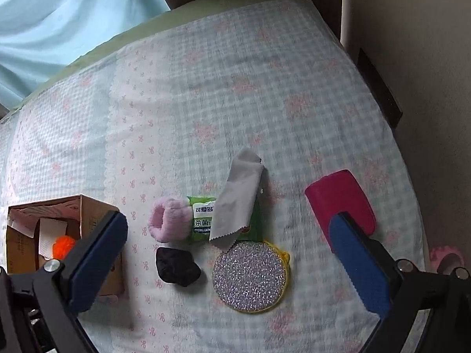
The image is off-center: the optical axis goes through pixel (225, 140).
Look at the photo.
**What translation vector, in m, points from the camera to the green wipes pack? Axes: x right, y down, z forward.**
[-0.035, 0.089, 0.341]

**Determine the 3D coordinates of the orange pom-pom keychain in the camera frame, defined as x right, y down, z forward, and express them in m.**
[-0.315, 0.190, 0.357]

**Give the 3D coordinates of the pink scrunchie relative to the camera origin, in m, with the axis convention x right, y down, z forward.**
[-0.079, 0.098, 0.319]

